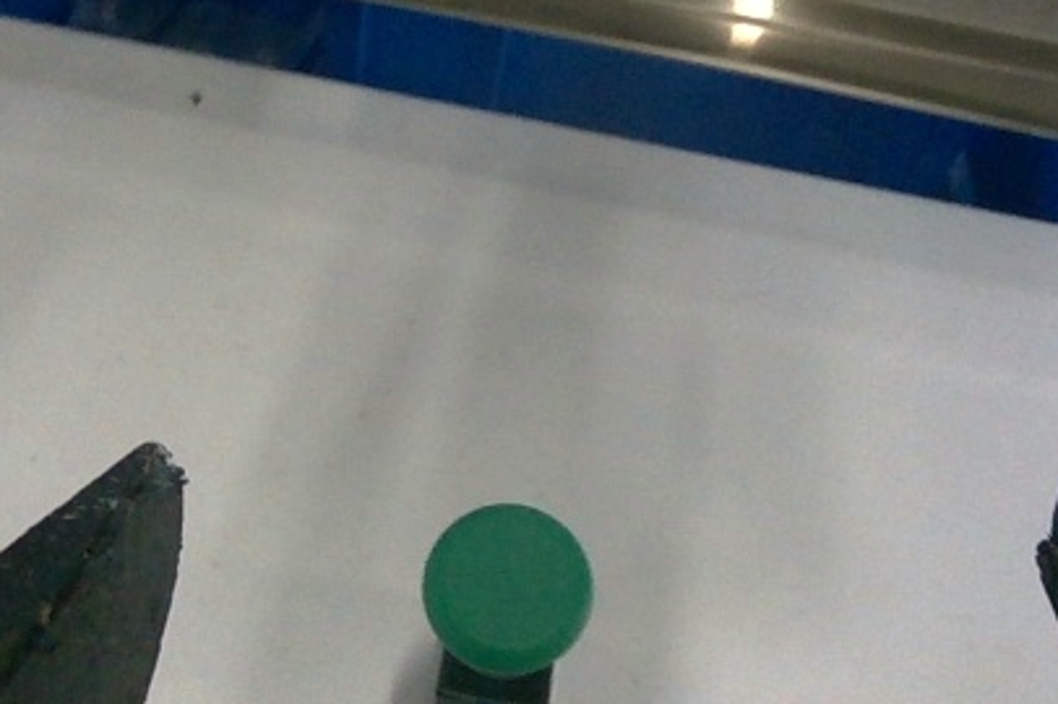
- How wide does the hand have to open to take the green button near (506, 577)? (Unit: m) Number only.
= 0.037
